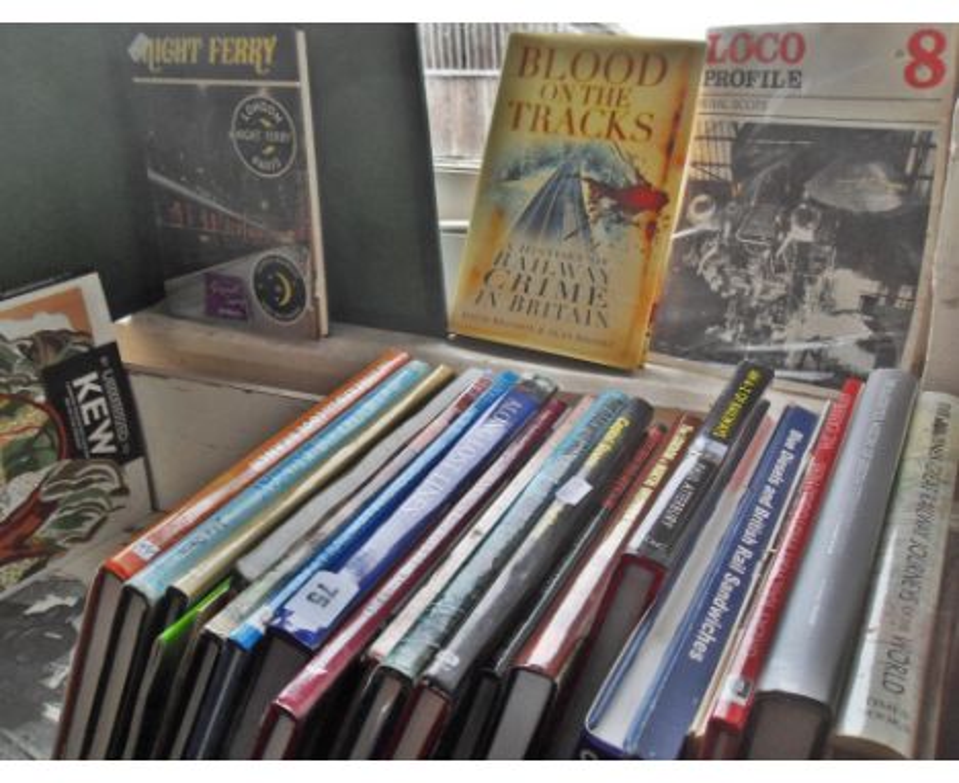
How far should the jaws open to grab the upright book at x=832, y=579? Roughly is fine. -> I'd say 34 millimeters.
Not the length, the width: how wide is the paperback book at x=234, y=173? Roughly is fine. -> Approximately 127 millimeters.
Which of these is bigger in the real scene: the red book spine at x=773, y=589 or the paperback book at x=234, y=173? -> The paperback book is bigger in reality.
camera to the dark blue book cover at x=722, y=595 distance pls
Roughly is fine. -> It's about 679 millimeters away.
